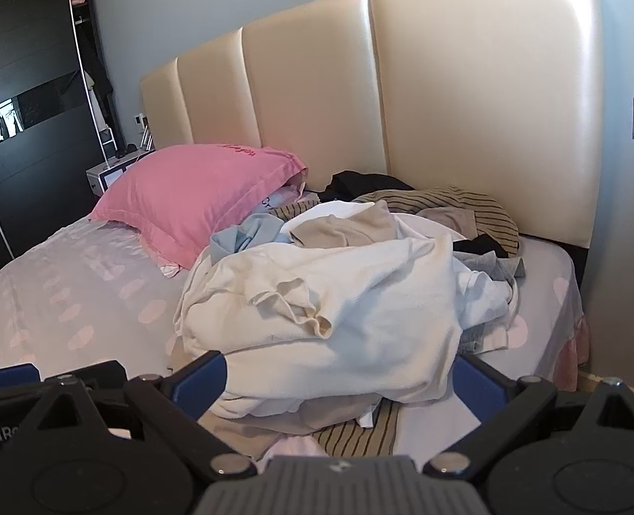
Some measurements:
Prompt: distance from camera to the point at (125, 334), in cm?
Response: approx. 66.4 centimeters

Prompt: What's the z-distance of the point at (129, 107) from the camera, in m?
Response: approx. 2.065 meters

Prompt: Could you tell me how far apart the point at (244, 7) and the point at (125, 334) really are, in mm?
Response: approx. 1055 millimeters

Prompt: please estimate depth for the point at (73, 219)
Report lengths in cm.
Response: approx. 216.2 centimeters

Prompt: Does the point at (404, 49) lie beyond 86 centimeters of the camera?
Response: no

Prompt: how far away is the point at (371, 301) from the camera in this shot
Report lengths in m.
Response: approx. 0.405 meters

